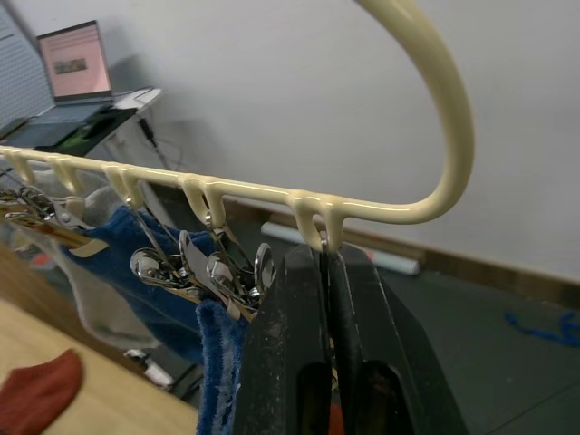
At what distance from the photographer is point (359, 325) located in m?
0.064

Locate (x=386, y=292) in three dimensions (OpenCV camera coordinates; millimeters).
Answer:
(20, 16, 74)

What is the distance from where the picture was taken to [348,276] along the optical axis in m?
0.077

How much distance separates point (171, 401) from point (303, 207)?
0.313 metres

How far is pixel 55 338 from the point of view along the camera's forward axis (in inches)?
16.28

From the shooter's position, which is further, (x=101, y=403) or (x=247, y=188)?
(x=101, y=403)

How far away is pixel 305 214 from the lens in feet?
0.303

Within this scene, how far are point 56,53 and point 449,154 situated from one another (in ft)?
4.744

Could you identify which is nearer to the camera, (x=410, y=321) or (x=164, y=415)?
(x=410, y=321)

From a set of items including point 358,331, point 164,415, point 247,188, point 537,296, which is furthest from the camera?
point 537,296

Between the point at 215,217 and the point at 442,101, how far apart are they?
0.070 meters

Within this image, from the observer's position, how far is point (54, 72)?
3.855 ft

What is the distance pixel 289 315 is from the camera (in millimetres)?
67

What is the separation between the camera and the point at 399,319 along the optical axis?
0.220ft

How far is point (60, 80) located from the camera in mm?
1173

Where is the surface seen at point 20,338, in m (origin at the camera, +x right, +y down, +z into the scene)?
(-0.332, 0.152, 0.428)

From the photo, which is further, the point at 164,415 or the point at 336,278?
the point at 164,415

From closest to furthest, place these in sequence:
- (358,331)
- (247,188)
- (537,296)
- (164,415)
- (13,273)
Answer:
1. (358,331)
2. (247,188)
3. (164,415)
4. (13,273)
5. (537,296)

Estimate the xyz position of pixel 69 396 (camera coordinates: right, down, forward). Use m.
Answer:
(-0.223, 0.184, 0.352)

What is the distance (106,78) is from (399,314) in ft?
4.220

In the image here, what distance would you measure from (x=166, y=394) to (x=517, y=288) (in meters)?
0.979

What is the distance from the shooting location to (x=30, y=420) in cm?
34.3
